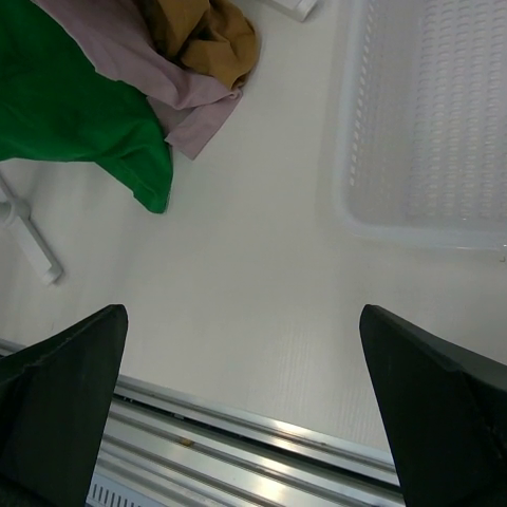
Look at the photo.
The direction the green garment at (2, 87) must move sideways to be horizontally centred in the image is right.
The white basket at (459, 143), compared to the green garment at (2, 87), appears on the right side in the image.
